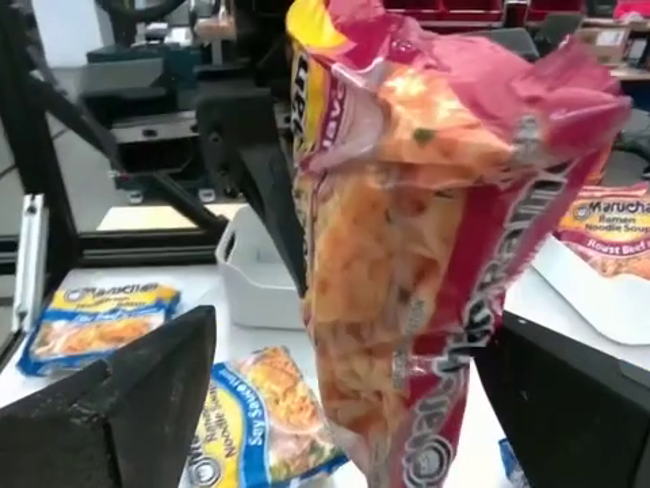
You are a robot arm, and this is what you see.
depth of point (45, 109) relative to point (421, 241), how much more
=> 35.1 centimeters
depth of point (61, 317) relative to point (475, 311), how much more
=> 31.0 centimeters
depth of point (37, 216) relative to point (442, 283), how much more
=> 38.4 centimeters
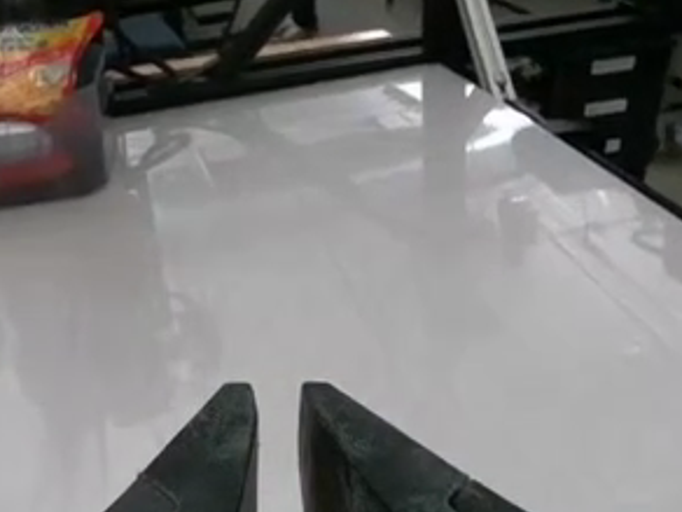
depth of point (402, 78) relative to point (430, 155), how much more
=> 16.3 centimeters
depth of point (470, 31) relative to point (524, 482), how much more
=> 42.2 centimeters
